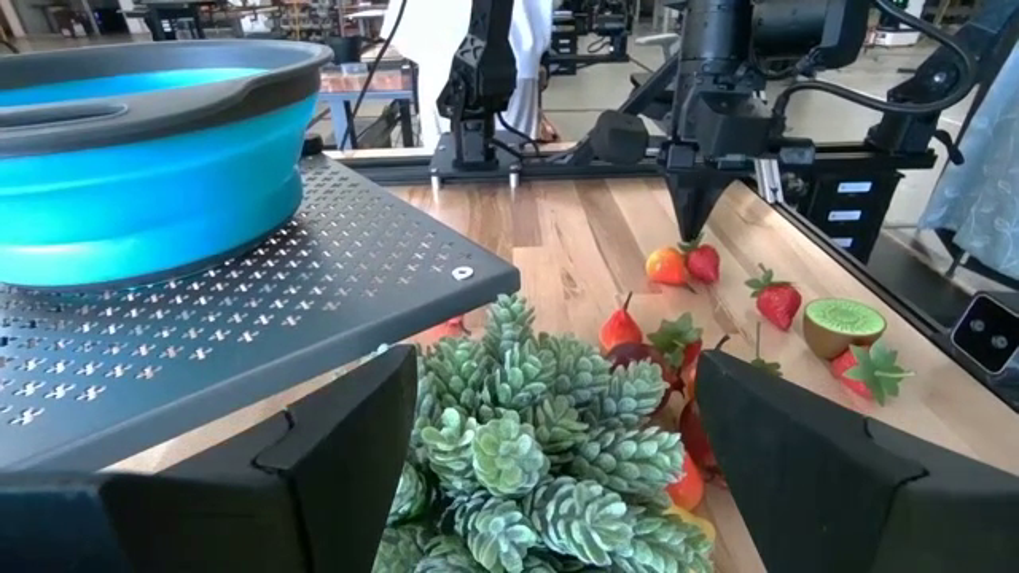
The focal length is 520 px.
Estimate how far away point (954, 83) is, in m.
0.666
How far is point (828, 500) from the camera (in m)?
0.069
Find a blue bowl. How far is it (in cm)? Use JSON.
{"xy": [153, 128], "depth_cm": 15.4}
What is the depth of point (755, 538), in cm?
8.7
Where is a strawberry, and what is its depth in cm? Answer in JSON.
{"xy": [776, 295], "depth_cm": 41.9}
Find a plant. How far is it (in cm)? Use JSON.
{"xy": [543, 467], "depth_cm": 14.4}
